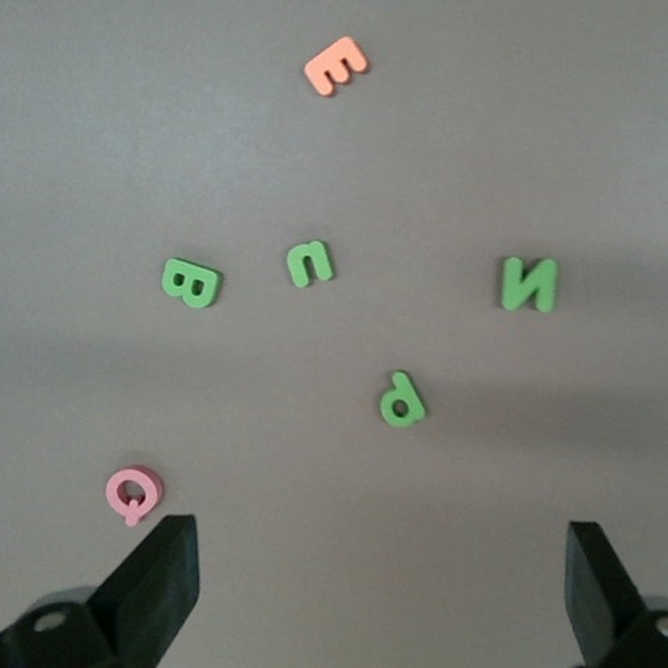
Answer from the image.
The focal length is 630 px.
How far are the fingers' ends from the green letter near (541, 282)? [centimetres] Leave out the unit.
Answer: 23.8
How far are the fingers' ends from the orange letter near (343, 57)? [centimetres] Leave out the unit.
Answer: 28.1
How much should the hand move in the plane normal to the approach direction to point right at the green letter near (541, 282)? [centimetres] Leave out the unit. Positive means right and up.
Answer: (8.0, 6.2)
